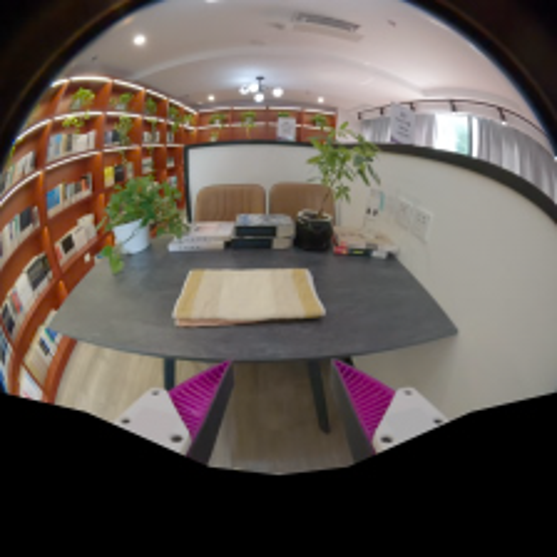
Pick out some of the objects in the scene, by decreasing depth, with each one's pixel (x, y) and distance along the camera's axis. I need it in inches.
- green plant: [247, 118]; 149.9 in
- white paper sign: [287, 125]; 57.8 in
- brown chair: [287, 197]; 49.0 in
- brown chair: [215, 202]; 45.9 in
- book: [239, 242]; 29.1 in
- black plant pot: [312, 232]; 28.7 in
- book: [247, 225]; 28.3 in
- white plant pot: [133, 237]; 26.8 in
- green plant: [145, 200]; 24.6 in
- white paper sign: [401, 118]; 24.5 in
- white wall socket: [421, 217]; 23.0 in
- folded beige striped cloth: [207, 297]; 19.4 in

